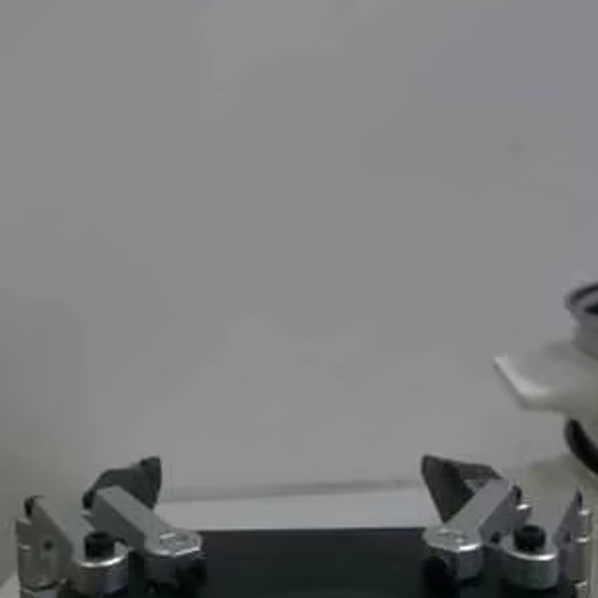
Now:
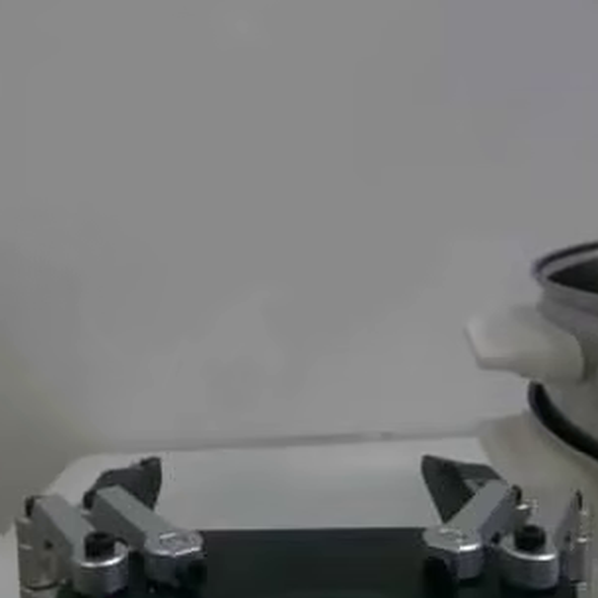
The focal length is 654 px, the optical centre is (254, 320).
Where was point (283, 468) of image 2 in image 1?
[291, 516]
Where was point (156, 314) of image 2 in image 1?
[157, 357]
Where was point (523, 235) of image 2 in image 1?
[532, 272]
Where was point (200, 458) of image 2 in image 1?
[201, 505]
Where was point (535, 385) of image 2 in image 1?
[569, 425]
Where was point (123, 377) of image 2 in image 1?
[122, 422]
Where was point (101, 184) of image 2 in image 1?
[101, 224]
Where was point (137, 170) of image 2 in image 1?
[138, 210]
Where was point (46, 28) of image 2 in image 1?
[47, 69]
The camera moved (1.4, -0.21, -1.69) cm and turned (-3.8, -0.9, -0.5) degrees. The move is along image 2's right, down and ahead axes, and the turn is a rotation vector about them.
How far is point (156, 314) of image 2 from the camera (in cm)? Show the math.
Same point in image 1: (157, 357)
Lens distortion: small
Corrected for the turn = (157, 357) rotated by (3.8, 0.9, 0.5) degrees = (167, 313)
Parallax in x = 167 - 156 = 11 px
Pixels from centre = 167 - 254 = -87 px
Depth = (focal length × move right - pixels from centre × move ahead) / parallax = (654 × 1.4 - (-87) × (-1.69)) / 11 = (915.6 - 147.03) / 11 = 768.57 / 11 = 69.9 cm
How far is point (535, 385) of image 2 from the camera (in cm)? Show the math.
Same point in image 1: (569, 425)
Lens distortion: small
Corrected for the turn = (569, 425) rotated by (3.8, 0.9, 0.5) degrees = (578, 384)
Parallax in x = 578 - 535 = 43 px
Pixels from centre = 578 - 254 = 324 px
Depth = (focal length × move right - pixels from centre × move ahead) / parallax = (654 × 1.4 - 324 × (-1.69)) / 43 = (915.6 - (-547.56)) / 43 = 1463.16 / 43 = 34.0 cm
